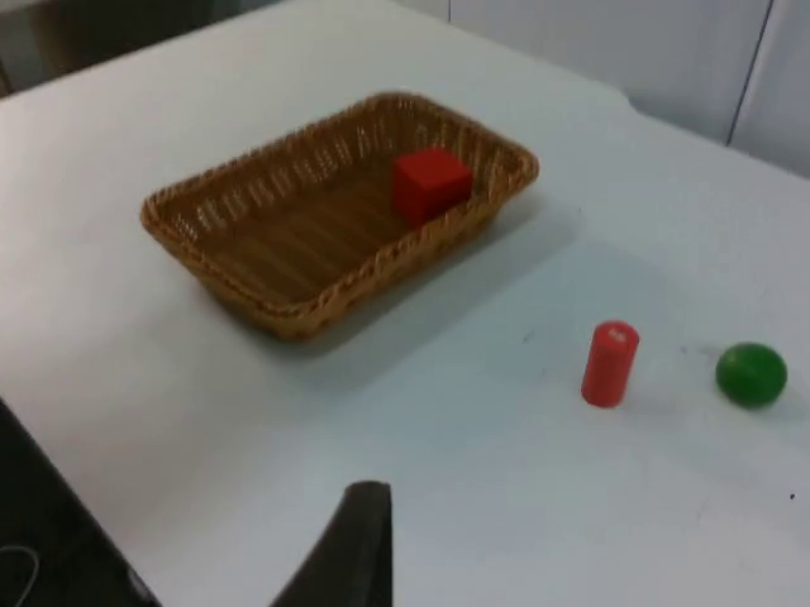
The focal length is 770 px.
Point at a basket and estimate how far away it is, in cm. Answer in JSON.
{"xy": [291, 230], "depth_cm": 66.3}
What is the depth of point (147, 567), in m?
0.45
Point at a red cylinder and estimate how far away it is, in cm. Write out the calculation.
Position in the image: (614, 344)
Endpoints: (589, 357), (629, 369)
Size in pixels = sqrt((629 - 589)**2 + (369 - 357)**2) = 42 px
Physical size ~ 2.6 cm
Depth = focal length * physical size / size in pixels = 770 * 2.6 / 42 = 47.7 cm
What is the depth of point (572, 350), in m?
0.57
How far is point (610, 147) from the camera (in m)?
0.78
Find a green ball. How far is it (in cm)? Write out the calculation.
Position in the image: (749, 373)
Endpoints: (733, 401), (768, 348)
Size in pixels = sqrt((768 - 733)**2 + (401 - 348)**2) = 64 px
Physical size ~ 4.3 cm
Depth = focal length * physical size / size in pixels = 770 * 4.3 / 64 = 51.7 cm
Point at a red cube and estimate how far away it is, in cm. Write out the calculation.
Position in the image: (432, 182)
Endpoints: (393, 201), (460, 163)
Size in pixels = sqrt((460 - 393)**2 + (201 - 163)**2) = 77 px
Physical size ~ 6.6 cm
Depth = focal length * physical size / size in pixels = 770 * 6.6 / 77 = 66.0 cm
